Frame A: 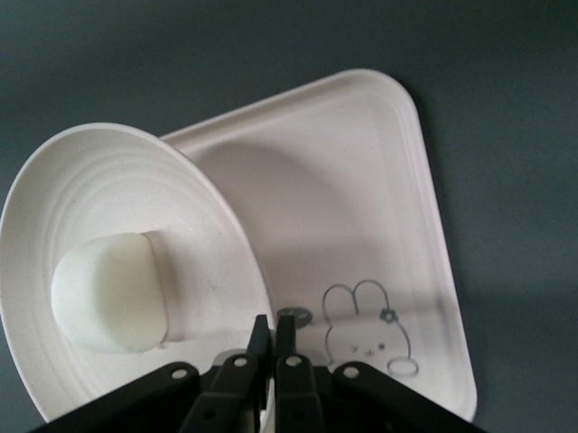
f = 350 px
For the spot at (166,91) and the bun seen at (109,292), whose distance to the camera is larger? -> the spot at (166,91)
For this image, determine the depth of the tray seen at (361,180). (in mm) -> 211 mm
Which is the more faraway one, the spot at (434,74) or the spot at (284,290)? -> the spot at (284,290)
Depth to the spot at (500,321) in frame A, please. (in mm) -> 197 mm
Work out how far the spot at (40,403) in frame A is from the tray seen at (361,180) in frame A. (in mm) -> 225 mm
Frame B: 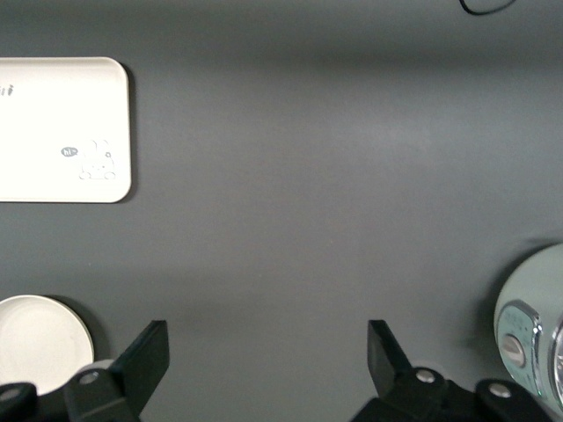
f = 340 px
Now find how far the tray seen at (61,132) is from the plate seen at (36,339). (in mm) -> 349 mm
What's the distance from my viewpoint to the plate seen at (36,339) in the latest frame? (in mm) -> 567 mm
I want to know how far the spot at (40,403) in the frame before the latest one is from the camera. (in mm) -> 196 mm
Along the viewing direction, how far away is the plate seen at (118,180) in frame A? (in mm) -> 175 mm
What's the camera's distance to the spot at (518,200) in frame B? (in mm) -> 521 mm
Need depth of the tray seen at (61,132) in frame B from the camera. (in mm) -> 537 mm
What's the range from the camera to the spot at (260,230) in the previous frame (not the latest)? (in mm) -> 236 mm
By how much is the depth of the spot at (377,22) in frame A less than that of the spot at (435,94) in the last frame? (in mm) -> 310 mm
